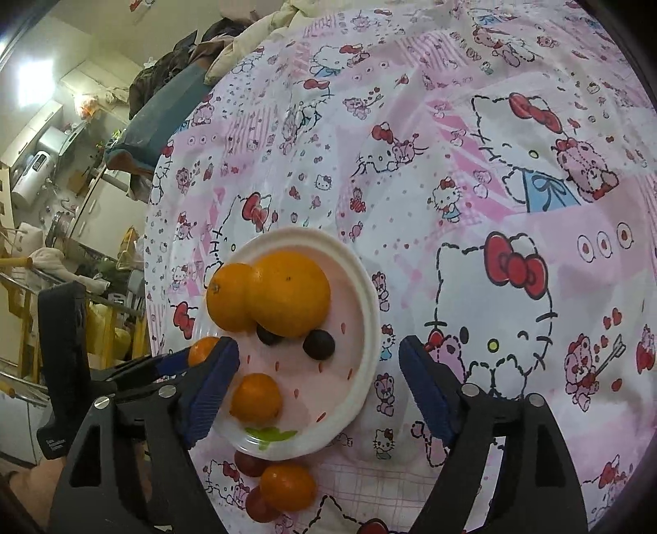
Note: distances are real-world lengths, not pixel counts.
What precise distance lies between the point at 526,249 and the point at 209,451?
329mm

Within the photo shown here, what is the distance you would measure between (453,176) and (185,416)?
0.208 m

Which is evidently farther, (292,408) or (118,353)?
(118,353)

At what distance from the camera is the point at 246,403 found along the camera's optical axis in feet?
0.547

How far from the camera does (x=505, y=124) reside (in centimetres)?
14.3

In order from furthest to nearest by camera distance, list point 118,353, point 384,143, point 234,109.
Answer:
point 118,353 → point 234,109 → point 384,143

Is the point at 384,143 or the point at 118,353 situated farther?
the point at 118,353

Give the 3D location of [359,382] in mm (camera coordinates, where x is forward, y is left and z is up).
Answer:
(145, -25, -67)

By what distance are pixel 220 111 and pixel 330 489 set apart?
57.4cm

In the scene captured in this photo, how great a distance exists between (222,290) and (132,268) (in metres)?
2.030

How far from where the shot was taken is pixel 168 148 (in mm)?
375

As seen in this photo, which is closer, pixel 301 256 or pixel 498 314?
pixel 498 314

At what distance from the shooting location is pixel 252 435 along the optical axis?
0.566ft

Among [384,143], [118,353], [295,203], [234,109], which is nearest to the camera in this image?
[384,143]

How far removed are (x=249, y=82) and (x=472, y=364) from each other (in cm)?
59.2

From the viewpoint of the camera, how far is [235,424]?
7.24 inches

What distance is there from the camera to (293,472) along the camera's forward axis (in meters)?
0.141

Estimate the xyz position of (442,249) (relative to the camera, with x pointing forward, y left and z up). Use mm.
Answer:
(149, -80, 15)

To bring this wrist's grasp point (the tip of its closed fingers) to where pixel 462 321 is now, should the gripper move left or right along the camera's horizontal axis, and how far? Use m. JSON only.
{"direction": "right", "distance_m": 0.083}

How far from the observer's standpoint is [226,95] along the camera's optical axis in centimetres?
39.9

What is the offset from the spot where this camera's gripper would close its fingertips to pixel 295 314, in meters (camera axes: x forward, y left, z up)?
(0.041, 0.016, 0.009)

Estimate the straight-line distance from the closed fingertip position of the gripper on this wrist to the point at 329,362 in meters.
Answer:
0.063

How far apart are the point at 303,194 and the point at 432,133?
0.139 meters

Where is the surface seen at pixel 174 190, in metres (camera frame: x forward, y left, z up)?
(0.381, 0.255, 0.147)

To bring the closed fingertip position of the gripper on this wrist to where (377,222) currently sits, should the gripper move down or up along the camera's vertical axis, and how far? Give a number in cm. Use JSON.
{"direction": "up", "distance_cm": 7.7}

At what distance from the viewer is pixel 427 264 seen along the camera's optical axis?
15.6cm

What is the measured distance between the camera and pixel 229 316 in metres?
0.203
